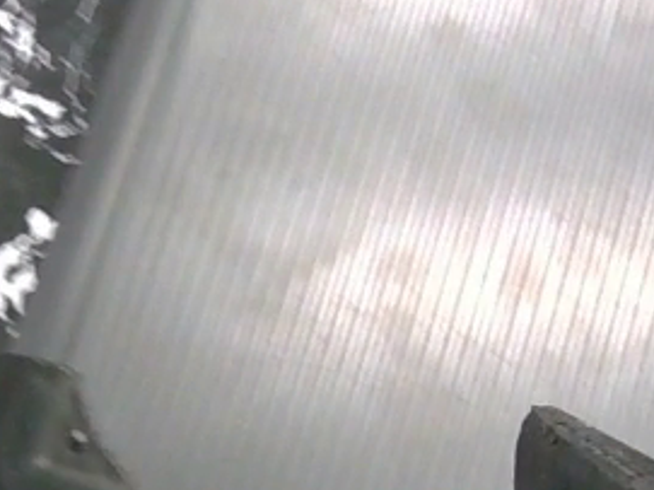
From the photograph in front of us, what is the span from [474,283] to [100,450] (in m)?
0.11

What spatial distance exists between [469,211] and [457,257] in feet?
0.04

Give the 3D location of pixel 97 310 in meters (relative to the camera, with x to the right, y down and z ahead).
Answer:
(-0.063, 0.018, 0.279)

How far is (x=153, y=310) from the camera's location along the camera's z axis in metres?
0.28

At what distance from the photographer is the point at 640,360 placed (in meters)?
0.28

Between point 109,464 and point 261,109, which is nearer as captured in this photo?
point 109,464

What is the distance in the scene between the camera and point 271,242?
0.28 meters

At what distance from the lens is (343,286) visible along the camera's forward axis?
282 mm

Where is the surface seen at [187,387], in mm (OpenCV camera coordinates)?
(-38, 38, 275)

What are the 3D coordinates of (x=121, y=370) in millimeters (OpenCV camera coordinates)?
(-55, 34, 276)

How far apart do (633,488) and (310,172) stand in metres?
0.19

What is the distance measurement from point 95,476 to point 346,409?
68 millimetres

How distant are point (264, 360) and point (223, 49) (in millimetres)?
89

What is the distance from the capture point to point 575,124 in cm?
29.2

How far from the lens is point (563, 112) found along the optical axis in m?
0.29

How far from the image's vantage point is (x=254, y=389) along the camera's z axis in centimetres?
27.5

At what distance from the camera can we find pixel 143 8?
0.994 feet

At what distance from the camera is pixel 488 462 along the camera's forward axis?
0.27 metres

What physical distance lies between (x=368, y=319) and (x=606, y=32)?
4.08 inches
